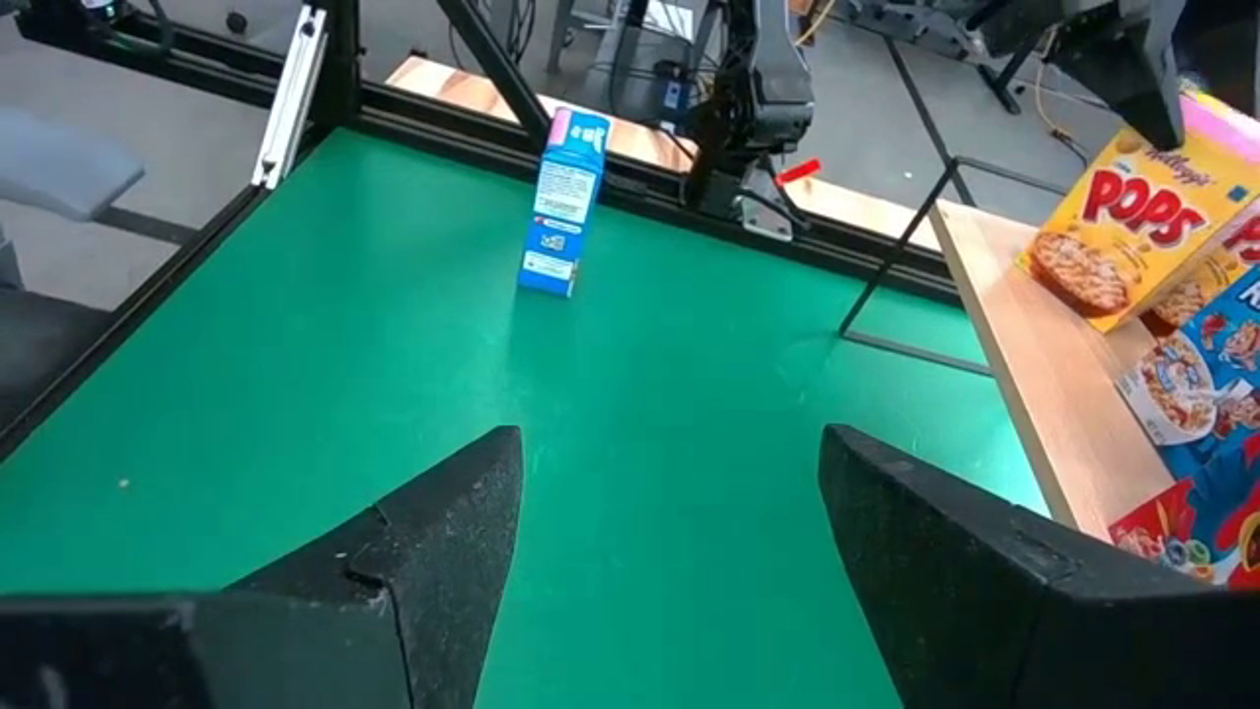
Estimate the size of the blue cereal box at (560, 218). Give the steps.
True size: about 13.4 cm
Endpoints: (545, 290), (583, 113)
Size in pixels = sqrt((583 - 545)^2 + (290 - 113)^2) = 181 px
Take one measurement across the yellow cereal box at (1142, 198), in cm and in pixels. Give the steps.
True size: about 8.4 cm
Endpoints: (1095, 160), (1209, 253)
Size in pixels = sqrt((1209 - 1095)^2 + (253 - 160)^2) = 147 px
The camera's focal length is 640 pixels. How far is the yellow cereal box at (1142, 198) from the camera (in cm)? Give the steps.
Depth = focal length * true size / size in pixels = 640 * 8.4 / 147 = 36.6 cm
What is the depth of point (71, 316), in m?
0.39
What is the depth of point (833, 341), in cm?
56.2
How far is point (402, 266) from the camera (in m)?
0.49
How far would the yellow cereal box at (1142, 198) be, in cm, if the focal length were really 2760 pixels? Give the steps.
Depth = focal length * true size / size in pixels = 2760 * 8.4 / 147 = 157.7 cm
